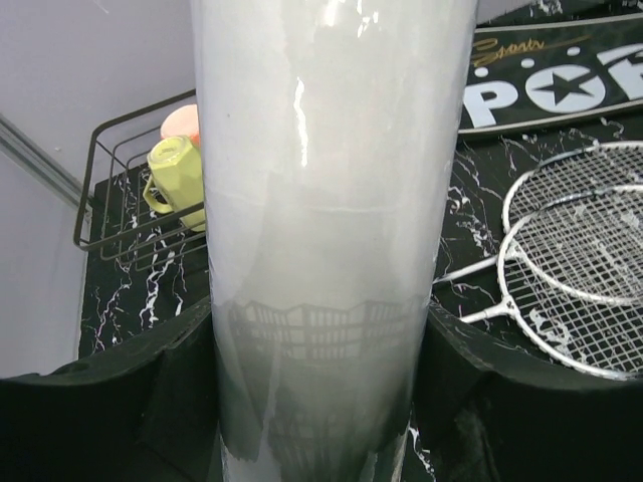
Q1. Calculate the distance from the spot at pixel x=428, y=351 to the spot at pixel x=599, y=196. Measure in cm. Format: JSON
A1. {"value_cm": 44.6}

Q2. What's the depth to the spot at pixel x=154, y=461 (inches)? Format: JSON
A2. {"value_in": 2.9}

